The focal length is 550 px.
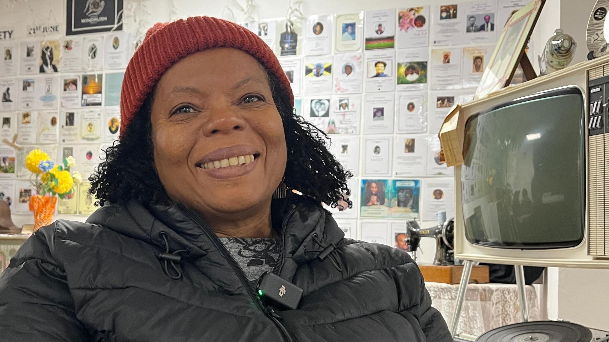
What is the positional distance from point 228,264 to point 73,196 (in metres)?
3.35

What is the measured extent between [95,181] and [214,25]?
421mm

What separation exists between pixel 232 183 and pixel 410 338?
430mm

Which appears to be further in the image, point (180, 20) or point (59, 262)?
point (180, 20)

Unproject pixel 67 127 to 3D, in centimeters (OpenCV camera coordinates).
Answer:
(-174, -32, 400)

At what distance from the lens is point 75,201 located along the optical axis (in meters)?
3.92

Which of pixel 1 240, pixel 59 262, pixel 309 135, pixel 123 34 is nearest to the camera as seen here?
pixel 59 262

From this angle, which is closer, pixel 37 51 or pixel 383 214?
pixel 383 214

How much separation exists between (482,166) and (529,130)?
21cm

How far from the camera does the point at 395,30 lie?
11.2 feet

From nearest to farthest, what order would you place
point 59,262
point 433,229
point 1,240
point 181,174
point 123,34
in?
1. point 59,262
2. point 181,174
3. point 433,229
4. point 1,240
5. point 123,34

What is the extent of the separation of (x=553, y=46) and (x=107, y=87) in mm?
3277

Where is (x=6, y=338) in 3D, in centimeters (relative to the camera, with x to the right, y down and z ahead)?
(-41, 23, 75)

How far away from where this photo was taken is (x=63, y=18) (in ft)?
13.3

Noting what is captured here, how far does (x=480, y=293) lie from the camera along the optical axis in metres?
2.22

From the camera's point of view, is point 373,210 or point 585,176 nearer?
point 585,176

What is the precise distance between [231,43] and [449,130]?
0.79m

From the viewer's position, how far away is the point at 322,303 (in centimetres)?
95

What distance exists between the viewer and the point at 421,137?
132 inches

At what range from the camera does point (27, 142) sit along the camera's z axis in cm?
406

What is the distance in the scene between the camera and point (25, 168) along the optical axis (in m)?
4.03

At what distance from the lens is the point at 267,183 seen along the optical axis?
1.09m

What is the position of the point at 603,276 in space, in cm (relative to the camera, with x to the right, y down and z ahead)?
(109, 39, 199)
